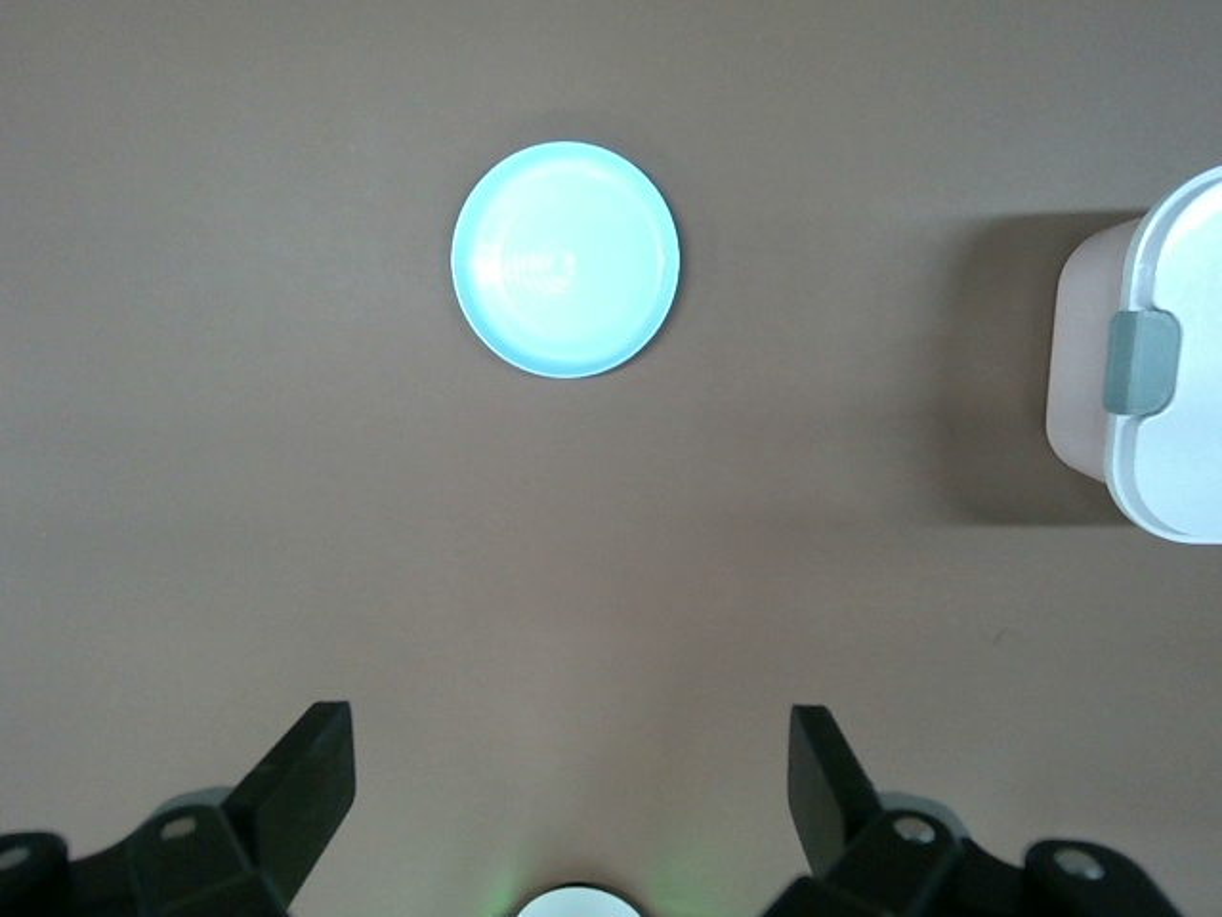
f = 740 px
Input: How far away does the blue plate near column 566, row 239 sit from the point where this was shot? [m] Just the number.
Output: 0.604
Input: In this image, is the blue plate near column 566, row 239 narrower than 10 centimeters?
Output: No
